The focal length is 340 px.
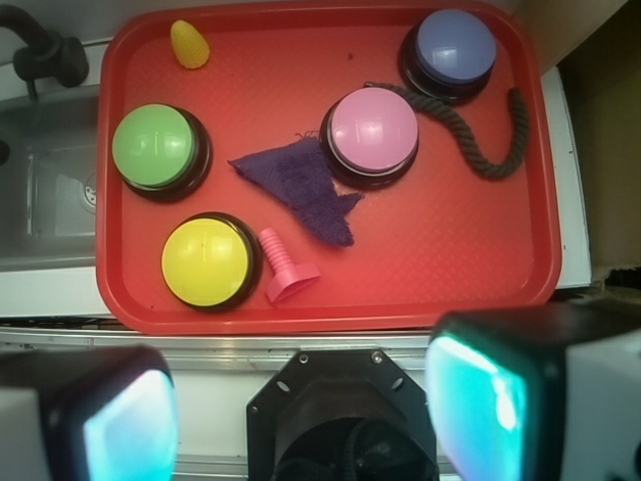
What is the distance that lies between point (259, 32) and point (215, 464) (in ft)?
1.314

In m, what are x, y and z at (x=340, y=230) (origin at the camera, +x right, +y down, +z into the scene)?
(0.017, -0.008, 0.277)

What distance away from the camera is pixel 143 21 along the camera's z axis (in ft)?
0.981

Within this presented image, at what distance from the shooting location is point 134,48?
30.7 centimetres

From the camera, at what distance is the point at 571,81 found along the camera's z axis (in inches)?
12.56

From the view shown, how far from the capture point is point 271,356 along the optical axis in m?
0.286

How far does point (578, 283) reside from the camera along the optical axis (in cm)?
31.3

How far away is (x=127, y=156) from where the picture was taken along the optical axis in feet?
0.892

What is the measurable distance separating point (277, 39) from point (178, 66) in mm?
99

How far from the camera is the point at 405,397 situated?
0.886 feet

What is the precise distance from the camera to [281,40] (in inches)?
12.54

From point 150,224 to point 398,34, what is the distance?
298 millimetres

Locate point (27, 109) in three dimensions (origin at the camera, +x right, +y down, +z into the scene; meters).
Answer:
(-0.292, -0.132, 0.300)

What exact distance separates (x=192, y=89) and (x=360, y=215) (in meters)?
0.197

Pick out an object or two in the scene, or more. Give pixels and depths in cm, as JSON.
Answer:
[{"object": "rag", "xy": [306, 189], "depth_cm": 29.2}]
